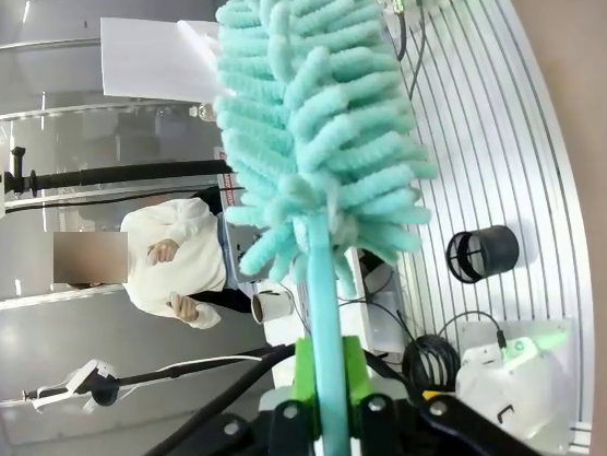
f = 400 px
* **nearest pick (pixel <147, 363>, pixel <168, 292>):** pixel <168, 292>
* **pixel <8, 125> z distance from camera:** 202.8 cm
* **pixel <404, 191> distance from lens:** 14.1 cm
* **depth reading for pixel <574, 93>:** 34.0 cm
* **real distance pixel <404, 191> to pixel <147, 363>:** 210.7 cm
